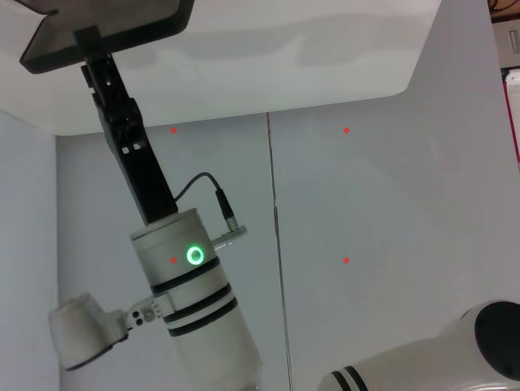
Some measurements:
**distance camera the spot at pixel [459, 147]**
Looks like 77.2 cm.

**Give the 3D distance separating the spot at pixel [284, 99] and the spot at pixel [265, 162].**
About 10.8 cm, straight-line.

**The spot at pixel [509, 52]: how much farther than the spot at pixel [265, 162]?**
Estimated 104.1 cm.

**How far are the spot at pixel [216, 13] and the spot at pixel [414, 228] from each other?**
Around 44.2 cm.

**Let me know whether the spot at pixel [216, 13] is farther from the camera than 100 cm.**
No

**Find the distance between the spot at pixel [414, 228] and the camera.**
The spot at pixel [414, 228] sits about 75.5 cm away.

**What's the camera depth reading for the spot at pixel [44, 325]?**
Estimated at 75.1 cm.

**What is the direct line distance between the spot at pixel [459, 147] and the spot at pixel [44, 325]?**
It's about 69.2 cm.

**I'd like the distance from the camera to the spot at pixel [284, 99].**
76.9 cm.

